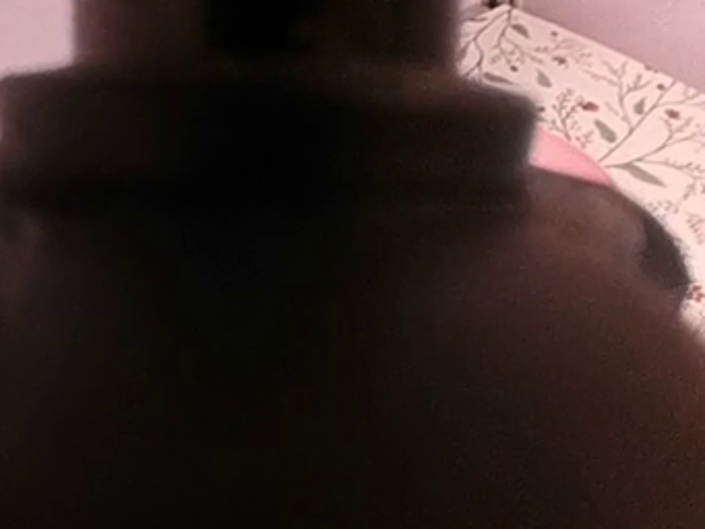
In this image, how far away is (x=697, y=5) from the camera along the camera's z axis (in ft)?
1.88

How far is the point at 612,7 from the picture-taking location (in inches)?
25.36

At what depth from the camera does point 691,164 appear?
1.624 feet

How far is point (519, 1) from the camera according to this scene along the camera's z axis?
721 mm

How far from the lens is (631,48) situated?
0.65 m

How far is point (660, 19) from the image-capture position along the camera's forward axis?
2.000ft

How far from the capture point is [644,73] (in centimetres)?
58.5
